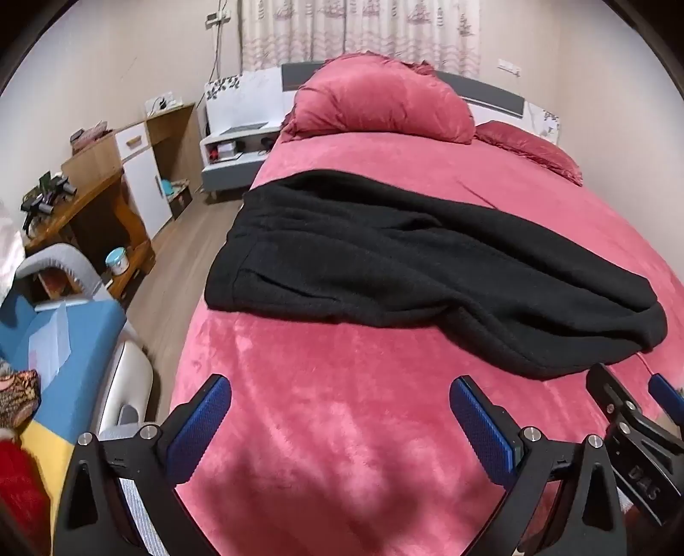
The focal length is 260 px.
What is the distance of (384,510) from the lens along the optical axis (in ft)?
0.52

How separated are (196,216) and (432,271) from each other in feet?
5.49

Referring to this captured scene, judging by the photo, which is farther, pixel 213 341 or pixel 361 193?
pixel 361 193

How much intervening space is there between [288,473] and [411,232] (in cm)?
33.9

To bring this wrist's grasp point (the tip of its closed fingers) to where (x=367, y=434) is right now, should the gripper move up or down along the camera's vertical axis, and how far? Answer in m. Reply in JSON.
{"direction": "down", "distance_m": 0.084}

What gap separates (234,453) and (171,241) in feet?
4.97

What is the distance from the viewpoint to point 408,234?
365 mm

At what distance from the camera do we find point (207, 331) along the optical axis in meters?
0.29

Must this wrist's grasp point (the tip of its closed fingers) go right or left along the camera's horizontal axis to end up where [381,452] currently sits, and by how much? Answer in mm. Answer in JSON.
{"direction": "right", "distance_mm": 36}

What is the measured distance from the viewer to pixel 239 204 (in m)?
1.55

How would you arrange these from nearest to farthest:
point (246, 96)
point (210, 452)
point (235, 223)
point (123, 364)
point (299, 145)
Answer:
point (210, 452) < point (235, 223) < point (123, 364) < point (299, 145) < point (246, 96)

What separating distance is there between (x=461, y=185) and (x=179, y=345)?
1.02 metres

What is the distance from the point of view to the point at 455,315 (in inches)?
9.97

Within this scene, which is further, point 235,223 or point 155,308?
point 155,308

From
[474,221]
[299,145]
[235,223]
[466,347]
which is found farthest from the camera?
[299,145]

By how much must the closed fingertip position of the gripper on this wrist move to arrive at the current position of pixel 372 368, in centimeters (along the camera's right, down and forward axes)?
(3.2, 3.5, 12.2)

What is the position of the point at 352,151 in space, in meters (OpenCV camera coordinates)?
(0.039, -0.457, 0.733)

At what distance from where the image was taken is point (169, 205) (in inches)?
52.29

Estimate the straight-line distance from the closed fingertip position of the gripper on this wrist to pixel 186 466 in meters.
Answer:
0.09

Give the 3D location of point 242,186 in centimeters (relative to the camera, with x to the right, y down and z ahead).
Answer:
(-63.7, -72.6, 152.7)

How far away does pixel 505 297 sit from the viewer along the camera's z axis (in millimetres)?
276

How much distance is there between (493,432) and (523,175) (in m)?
1.05

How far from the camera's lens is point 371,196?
0.40 metres

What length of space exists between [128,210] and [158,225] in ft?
1.17

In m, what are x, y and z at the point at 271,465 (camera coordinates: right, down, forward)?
(-0.058, 0.143, 0.185)

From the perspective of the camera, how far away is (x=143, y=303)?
3.139 feet
